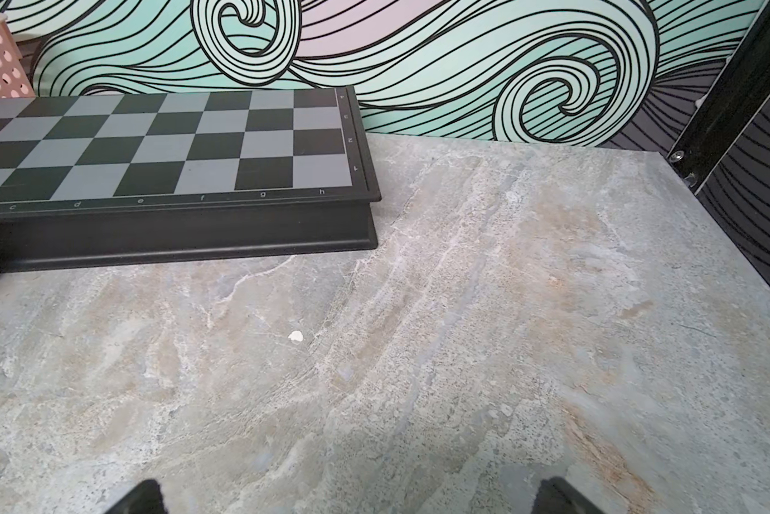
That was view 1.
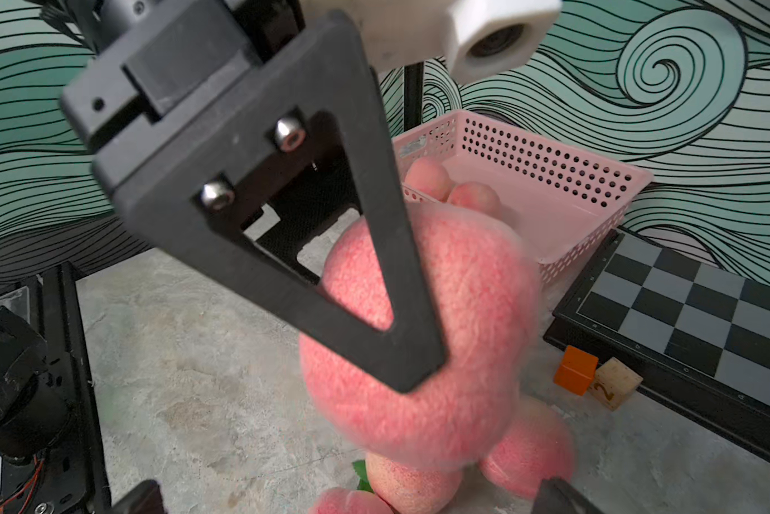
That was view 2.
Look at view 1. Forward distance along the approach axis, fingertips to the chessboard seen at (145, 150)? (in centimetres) Approximately 23.3 cm
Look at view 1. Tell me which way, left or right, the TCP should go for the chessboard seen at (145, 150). Left
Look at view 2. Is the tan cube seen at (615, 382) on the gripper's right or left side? Right
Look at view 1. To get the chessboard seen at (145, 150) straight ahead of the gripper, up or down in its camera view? Up
